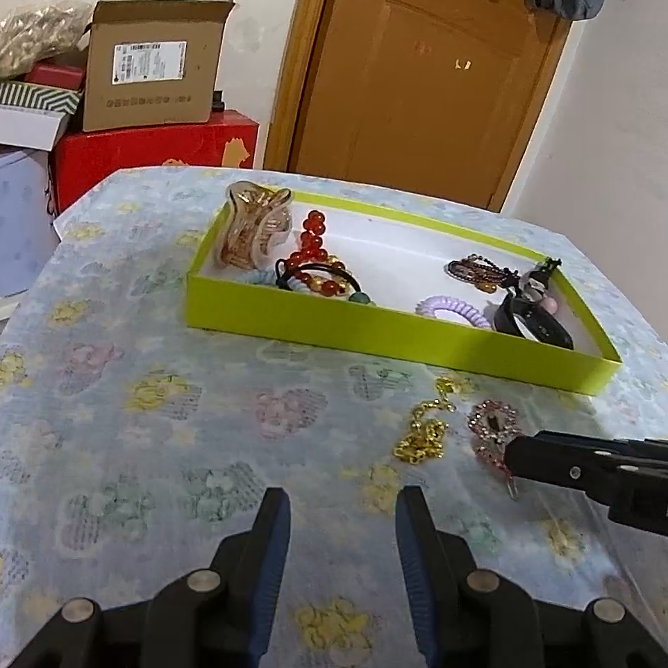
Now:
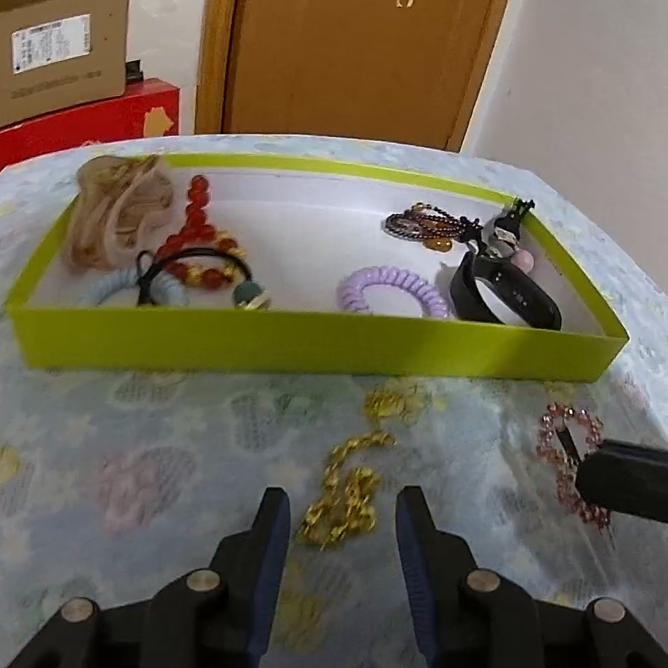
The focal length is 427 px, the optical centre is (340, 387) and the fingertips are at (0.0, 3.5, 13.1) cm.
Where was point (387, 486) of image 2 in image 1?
[451, 433]
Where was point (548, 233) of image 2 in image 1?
[570, 286]
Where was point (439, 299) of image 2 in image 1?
[487, 323]
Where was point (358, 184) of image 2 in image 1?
[428, 235]
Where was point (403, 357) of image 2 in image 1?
[460, 356]
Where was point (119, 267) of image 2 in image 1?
[258, 268]
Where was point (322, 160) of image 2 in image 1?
[397, 211]
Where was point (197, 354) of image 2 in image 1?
[325, 332]
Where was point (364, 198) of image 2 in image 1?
[433, 247]
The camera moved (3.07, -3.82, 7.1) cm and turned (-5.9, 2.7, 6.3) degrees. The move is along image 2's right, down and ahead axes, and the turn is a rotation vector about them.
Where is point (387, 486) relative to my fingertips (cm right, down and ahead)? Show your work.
In image 1: (451, 433)
Lens distortion: small
Corrected for the turn = (451, 433) rotated by (5.9, -2.7, -6.3) degrees = (431, 378)
Disparity in y = 378 − 486 = -108 px
Pixels from centre = 378 − 387 = -9 px
Depth = (focal length × move down − pixels from centre × move ahead) ÷ disparity = (427 × (-3.82) − (-9) × 7.1) ÷ (-108) = (-1631.14 − (-63.9)) ÷ (-108) = -1567.24 ÷ (-108) = 14.5 cm
Right of the camera = (x − centre x) × depth ÷ focal length = (387 − 340) × 14.5 ÷ 427 = 1.6 cm
Down from the camera = (y − centre y) × depth ÷ focal length = (486 − 387) × 14.5 ÷ 427 = 3.4 cm
From the fingertips = (right, down, depth) − fingertips = (1.6, 3.4, 14.5) − (0.0, 3.5, 13.1) = (1.6, -0.1, 1.4) cm
Between the fingers? maybe
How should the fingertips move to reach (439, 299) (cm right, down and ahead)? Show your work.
In image 1: (487, 323)
Lens distortion: too large to triangulate
Estimated depth ≈ 20.3 cm
Right of the camera ≈ 4.9 cm
Down from the camera ≈ -4.3 cm
From the fingertips = (right, down, depth) − fingertips = (4.9, -4.3, 20.3) − (0.0, 3.5, 13.1) = (4.9, -7.8, 7.2) cm
Between the fingers? no
